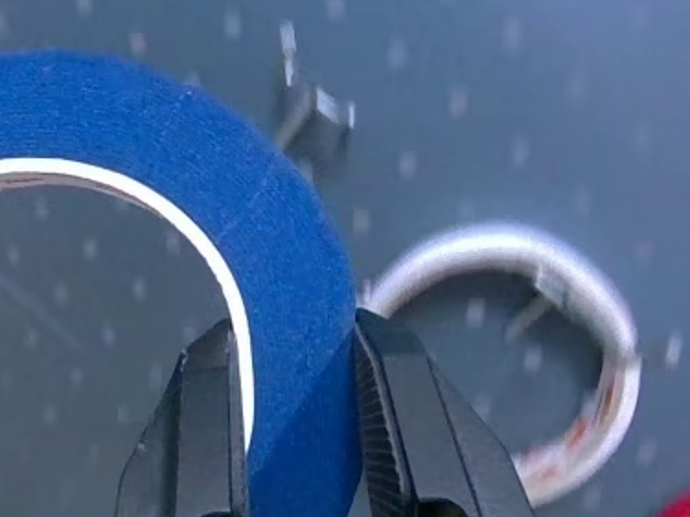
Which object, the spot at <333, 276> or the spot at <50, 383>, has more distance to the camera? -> spot at <50, 383>
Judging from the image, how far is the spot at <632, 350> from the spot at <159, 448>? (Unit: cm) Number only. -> 16.6
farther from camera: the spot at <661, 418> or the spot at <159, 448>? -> spot at <661, 418>
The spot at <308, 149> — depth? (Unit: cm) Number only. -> 22.1
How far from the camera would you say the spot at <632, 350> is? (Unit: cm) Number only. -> 22.0
